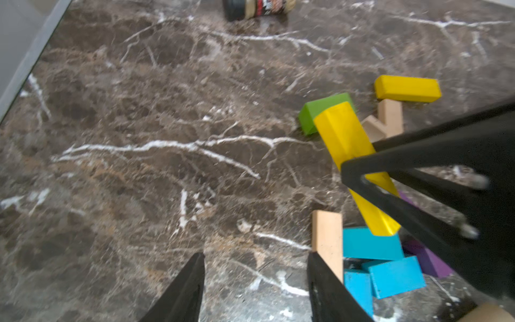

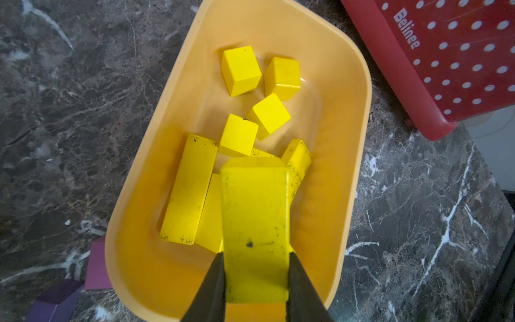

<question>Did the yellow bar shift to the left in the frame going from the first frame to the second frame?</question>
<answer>yes</answer>
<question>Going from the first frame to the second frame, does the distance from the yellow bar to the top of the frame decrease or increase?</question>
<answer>increase</answer>
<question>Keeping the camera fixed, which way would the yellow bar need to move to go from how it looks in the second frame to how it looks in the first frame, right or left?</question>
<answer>right</answer>
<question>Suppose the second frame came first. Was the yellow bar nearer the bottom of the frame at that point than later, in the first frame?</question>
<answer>yes</answer>
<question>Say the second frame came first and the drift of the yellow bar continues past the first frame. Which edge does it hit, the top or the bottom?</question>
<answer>the top</answer>
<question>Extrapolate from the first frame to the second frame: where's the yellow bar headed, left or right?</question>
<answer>left</answer>
